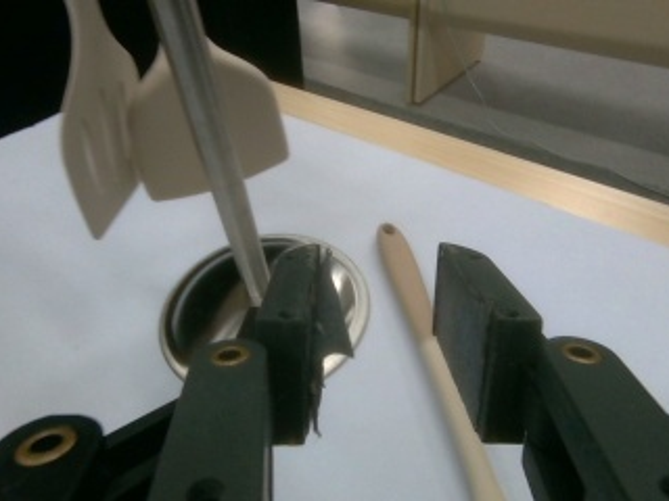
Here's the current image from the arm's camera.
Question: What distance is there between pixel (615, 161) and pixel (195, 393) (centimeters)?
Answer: That's roughly 170.0 centimeters.

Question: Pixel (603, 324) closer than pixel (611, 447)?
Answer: nope

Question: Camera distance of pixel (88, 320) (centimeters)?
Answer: It's roughly 33.0 centimeters from the lens.

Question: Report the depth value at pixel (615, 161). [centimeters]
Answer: Looks like 145.2 centimeters.

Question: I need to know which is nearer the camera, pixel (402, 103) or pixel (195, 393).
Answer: Pixel (195, 393) is the nearer one.

